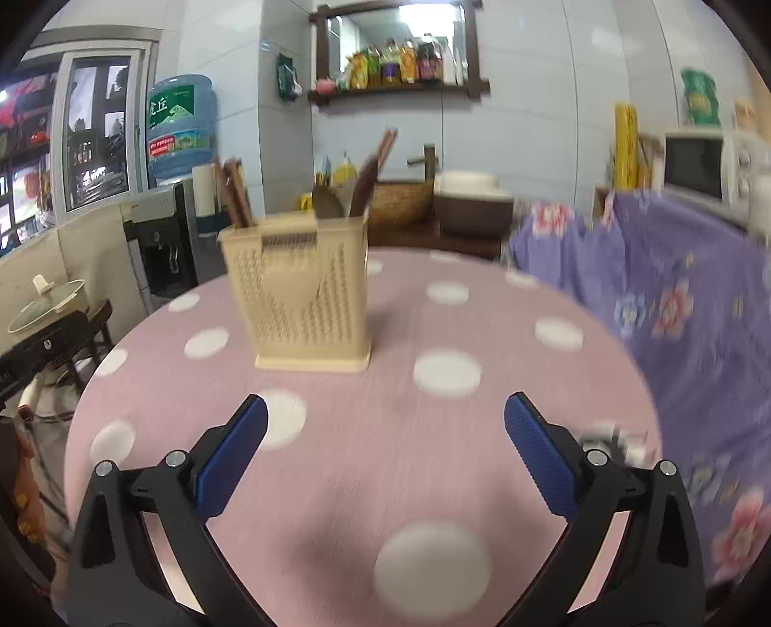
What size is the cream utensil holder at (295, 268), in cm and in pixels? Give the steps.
Real size ≈ 17.2 cm
Edge pixels: (291, 213), (297, 370)
Size in pixels = √((297 − 291)² + (370 − 213)²) = 157 px
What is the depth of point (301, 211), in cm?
118.2
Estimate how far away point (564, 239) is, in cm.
67.8
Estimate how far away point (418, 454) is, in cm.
21.4
